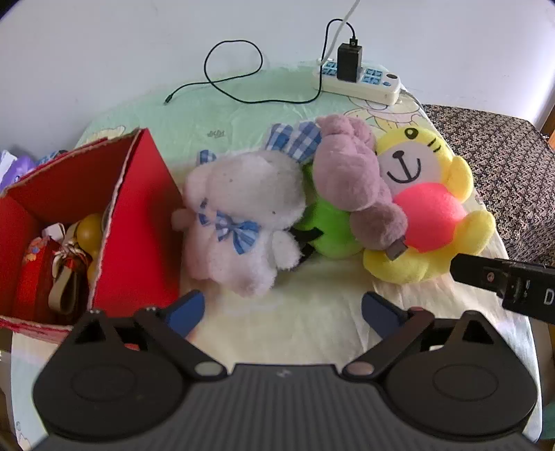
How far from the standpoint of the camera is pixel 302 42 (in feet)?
1.529

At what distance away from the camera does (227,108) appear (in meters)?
0.434

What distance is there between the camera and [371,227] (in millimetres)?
188

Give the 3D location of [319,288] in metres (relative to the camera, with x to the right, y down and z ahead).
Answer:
(0.033, 0.058, 0.253)

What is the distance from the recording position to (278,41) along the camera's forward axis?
18.04 inches

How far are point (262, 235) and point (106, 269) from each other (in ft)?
0.393

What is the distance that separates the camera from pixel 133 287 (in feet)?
0.561

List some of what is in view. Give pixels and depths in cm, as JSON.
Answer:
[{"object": "pale green cartoon-printed sheet", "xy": [215, 133], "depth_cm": 39.4}]

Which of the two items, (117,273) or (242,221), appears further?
(242,221)

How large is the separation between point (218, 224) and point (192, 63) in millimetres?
487

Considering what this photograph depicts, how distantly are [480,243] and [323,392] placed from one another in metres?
0.200

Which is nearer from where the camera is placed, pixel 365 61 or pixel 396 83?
pixel 396 83

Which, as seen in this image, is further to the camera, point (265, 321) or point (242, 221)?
point (265, 321)

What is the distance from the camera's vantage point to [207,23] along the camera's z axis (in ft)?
1.291

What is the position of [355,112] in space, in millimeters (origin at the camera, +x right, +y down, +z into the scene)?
(120, -205, 402)

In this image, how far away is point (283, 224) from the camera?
194 mm

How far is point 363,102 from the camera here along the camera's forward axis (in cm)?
41.8

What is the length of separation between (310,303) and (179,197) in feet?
0.637
